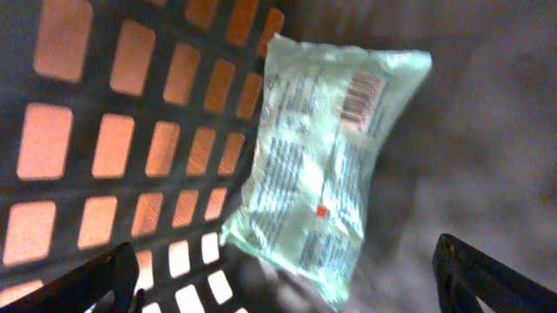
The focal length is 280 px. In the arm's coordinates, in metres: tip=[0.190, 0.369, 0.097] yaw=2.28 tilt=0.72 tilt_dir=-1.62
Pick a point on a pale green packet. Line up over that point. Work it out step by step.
Pale green packet: at (339, 90)
Where the gripper would land: (328, 229)
Offset right in the image ≈ 0.007 m
Offset up in the image ≈ 0.065 m
Image right, in the arm's axes = (cos(yaw), sin(yaw)) = (cos(2.28), sin(2.28)) = (-0.651, 0.759)
Image up, in the arm's axes = (-sin(yaw), cos(yaw)) = (-0.759, -0.651)
Move = offset right · image right + offset up · image up = 0.007 · (-0.651, 0.759) + 0.065 · (-0.759, -0.651) = (-0.054, -0.037) m
Target = tip + move = (0.190, 0.369) + (-0.054, -0.037) = (0.136, 0.332) m
Length of the move = √((-0.054)² + (-0.037)²) = 0.065 m
Lined up already (within 0.02 m)? 0.065 ≥ 0.02, so no
